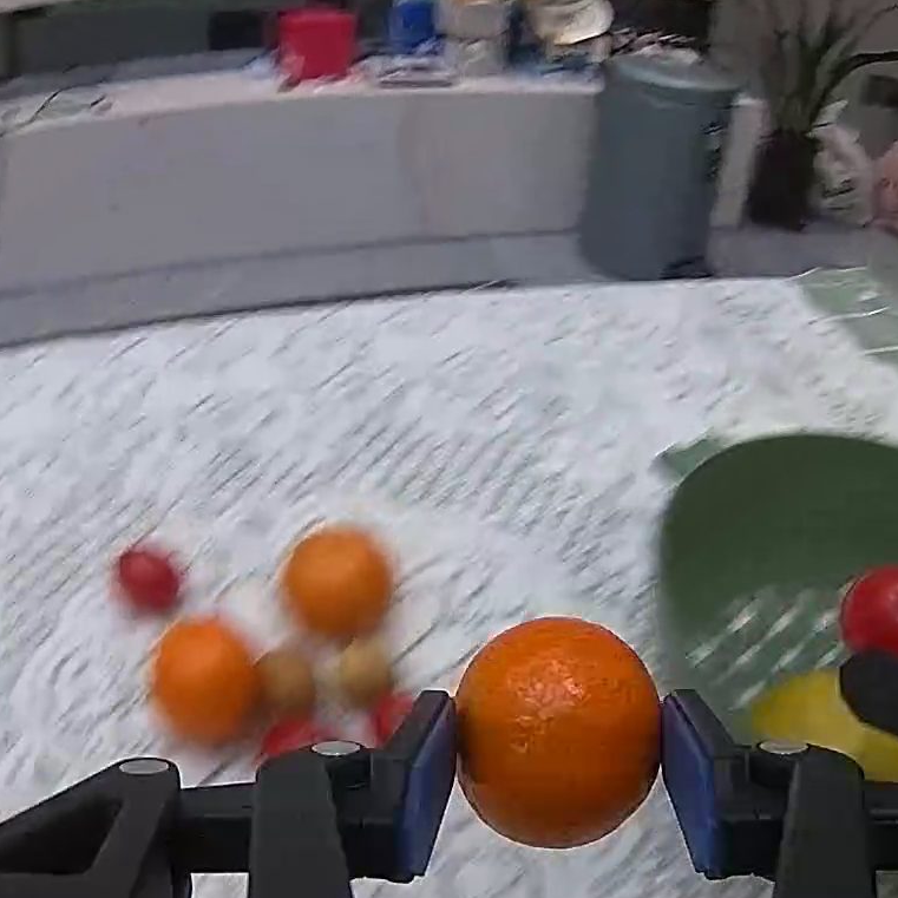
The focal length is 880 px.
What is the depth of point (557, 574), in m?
0.40
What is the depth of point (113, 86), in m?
1.37
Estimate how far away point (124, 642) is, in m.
0.34
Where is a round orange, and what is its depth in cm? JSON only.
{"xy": [558, 734], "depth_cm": 14.0}
